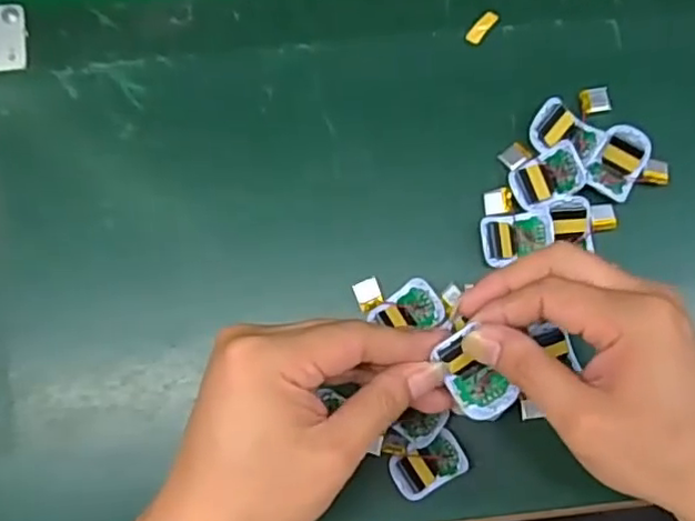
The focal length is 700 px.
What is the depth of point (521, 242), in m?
0.41
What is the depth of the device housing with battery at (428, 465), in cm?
41.2
